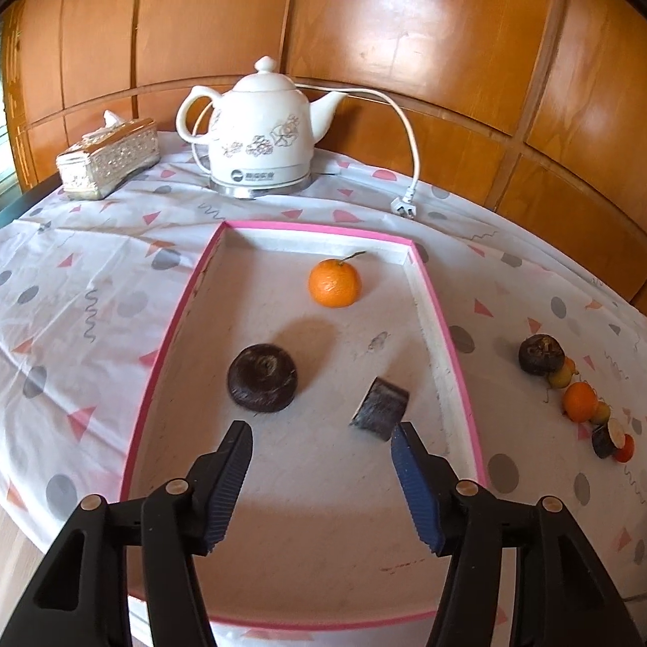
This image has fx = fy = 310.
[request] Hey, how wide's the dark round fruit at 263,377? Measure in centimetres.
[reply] 4.1 centimetres
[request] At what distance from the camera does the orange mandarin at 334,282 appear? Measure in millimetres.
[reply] 223 millimetres
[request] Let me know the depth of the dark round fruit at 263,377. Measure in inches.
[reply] 6.7 inches
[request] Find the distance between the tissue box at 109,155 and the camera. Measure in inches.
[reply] 12.8 inches
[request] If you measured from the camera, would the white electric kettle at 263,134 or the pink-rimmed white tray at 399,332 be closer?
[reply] the pink-rimmed white tray
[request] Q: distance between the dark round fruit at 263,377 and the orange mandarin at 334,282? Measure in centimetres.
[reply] 9.4 centimetres
